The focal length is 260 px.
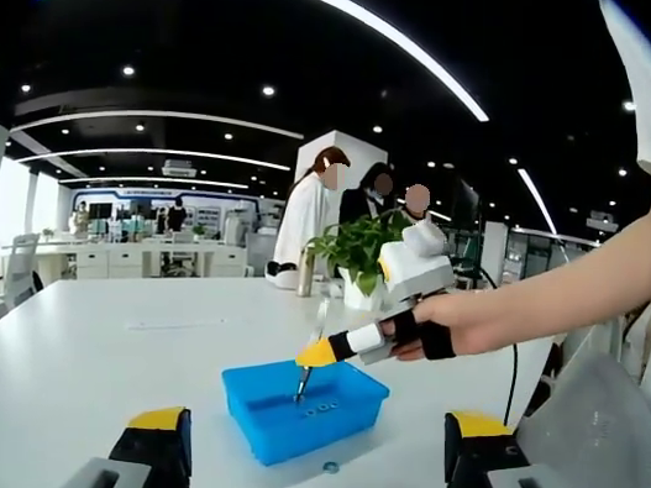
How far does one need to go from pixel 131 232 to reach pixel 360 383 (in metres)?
5.186

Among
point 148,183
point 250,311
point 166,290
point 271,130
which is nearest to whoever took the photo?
point 250,311

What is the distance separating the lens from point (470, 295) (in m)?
0.210

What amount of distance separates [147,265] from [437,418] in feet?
9.795

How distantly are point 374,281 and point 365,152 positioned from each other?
2.865 m

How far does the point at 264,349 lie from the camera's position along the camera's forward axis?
463 millimetres

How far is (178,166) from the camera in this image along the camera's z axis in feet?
14.629

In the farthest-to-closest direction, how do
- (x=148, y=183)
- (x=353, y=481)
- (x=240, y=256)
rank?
1. (x=148, y=183)
2. (x=240, y=256)
3. (x=353, y=481)

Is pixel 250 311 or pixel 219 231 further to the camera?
pixel 219 231

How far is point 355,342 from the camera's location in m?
0.234

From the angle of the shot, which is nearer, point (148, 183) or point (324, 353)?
point (324, 353)

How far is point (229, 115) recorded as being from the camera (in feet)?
10.043

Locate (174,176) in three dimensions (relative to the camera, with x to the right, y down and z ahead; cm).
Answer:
(-302.2, -150.4, 456.9)

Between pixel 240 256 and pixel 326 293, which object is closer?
pixel 326 293

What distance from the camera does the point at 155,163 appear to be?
4.293 m

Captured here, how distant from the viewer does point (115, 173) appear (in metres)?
4.066

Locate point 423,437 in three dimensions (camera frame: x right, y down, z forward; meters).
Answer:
(0.123, 0.231, 0.237)

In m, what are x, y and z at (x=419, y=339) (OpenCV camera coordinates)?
(0.096, 0.094, 0.239)

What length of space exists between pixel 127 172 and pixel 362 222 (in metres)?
5.605

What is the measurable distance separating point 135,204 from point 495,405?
5744 millimetres

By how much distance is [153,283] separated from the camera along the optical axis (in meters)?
0.855

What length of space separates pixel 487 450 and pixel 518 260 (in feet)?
21.379

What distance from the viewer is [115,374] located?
0.261m
